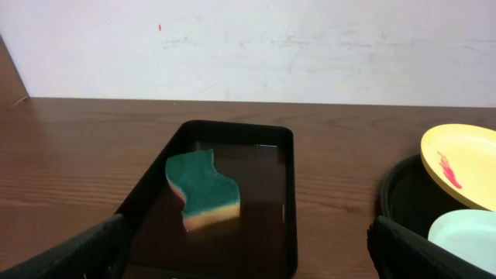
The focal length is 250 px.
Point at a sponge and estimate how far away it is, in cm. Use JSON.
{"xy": [207, 191], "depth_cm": 30.9}
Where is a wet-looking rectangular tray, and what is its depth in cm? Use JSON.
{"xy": [253, 253], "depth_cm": 26.8}
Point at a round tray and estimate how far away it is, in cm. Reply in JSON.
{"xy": [415, 201], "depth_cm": 33.4}
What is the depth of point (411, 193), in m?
0.35
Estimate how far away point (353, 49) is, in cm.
54.5
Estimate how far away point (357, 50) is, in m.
0.55
